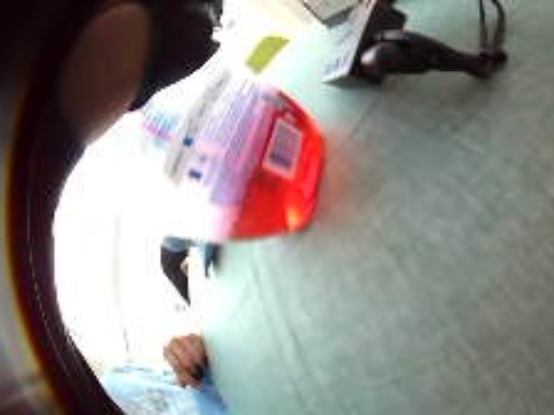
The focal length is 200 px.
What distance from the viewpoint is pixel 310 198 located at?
0.385 ft

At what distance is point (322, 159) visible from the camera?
0.405 feet

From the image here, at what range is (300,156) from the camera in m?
0.111

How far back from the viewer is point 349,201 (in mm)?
100

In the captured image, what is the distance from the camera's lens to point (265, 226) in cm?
11.0

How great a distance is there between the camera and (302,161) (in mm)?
112

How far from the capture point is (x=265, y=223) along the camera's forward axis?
0.361 ft

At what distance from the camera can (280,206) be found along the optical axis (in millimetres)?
110
